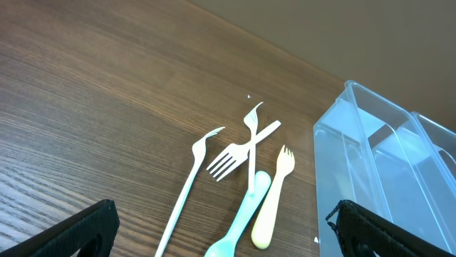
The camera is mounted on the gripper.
Would the white forks at pixel (187, 186) remain out ahead of the end effector after it moves 290 millimetres forward? -> No
State the lateral offset of the white forks at pixel (187, 186) with respect to the gripper tips. Measure in mm. Count right as positive. -> -42
